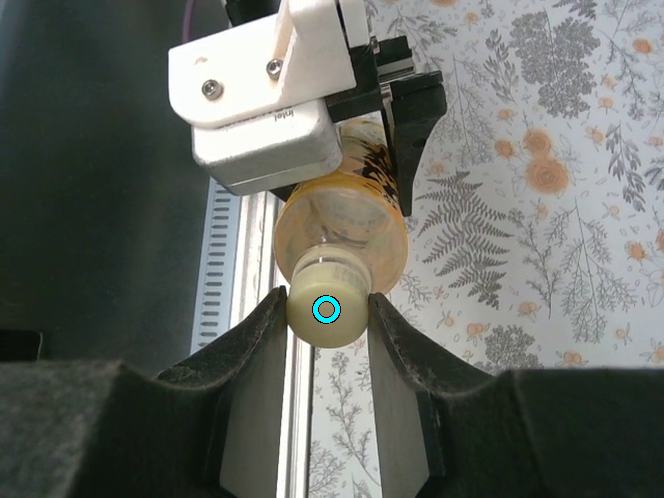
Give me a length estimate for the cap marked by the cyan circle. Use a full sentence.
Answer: From one end to the other, the cap marked by the cyan circle is roughly 0.037 metres.
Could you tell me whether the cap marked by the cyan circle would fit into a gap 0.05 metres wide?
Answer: Yes.
